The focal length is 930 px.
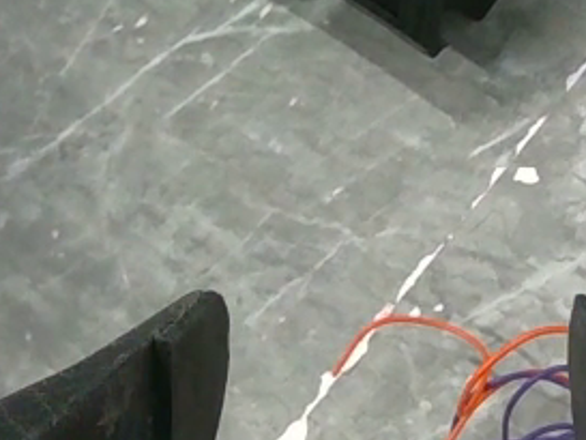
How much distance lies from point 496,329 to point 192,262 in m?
0.129

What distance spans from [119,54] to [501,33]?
183 millimetres

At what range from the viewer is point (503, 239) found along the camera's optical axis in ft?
1.008

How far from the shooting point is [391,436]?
305 mm

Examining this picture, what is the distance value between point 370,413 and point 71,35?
0.244 metres

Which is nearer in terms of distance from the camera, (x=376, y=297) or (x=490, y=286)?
(x=490, y=286)

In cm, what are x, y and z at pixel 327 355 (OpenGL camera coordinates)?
(1.3, -4.7, -32.8)

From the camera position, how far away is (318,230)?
0.347 meters

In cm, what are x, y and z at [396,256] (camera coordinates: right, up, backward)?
(3.7, -1.3, -32.6)

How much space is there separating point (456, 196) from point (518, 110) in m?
0.037

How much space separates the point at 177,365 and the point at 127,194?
11.23 inches

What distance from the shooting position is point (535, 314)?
0.293 m

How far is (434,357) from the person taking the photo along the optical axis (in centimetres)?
30.6

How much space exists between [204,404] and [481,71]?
8.85 inches

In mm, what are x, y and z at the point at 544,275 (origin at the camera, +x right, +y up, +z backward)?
(82, -18, -296)

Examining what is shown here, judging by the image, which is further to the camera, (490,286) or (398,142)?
(398,142)

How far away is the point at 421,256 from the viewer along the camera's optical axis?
1.053ft

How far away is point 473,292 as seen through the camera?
30.7 centimetres

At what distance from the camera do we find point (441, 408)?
30.0cm

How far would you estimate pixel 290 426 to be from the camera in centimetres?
32.6
